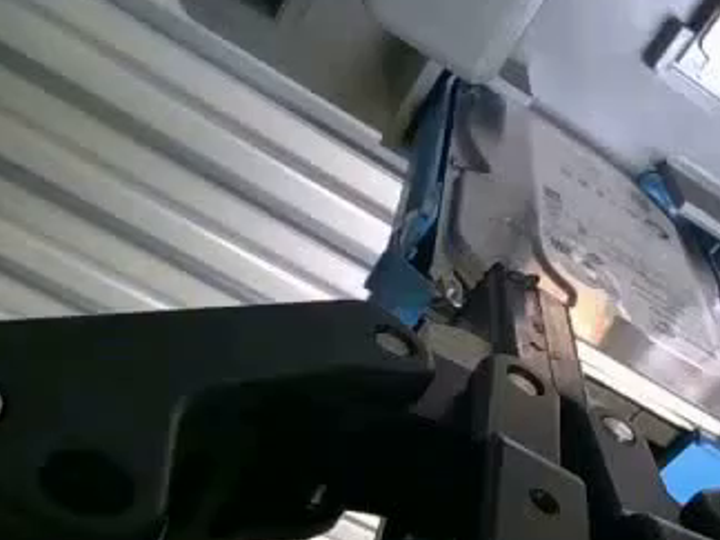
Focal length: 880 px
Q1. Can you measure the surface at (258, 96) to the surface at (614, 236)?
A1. around 0.14 meters

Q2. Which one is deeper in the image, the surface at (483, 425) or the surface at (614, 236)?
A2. the surface at (614, 236)

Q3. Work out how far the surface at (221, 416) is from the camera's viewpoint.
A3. around 0.09 meters

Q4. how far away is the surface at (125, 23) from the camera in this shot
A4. around 0.32 meters

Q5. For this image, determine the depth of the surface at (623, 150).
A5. around 0.31 meters

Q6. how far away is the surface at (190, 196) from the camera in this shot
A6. around 0.34 meters

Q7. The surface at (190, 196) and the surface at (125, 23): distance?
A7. around 0.06 meters

